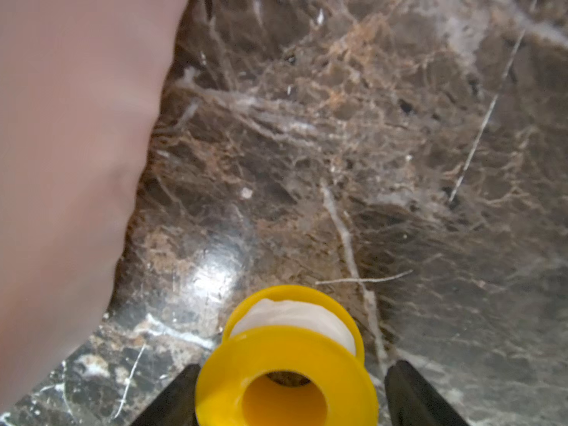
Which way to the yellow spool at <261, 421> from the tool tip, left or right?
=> Going by the photo, left.
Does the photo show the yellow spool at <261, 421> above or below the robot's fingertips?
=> In the photo, the yellow spool at <261, 421> is below the robot's fingertips.
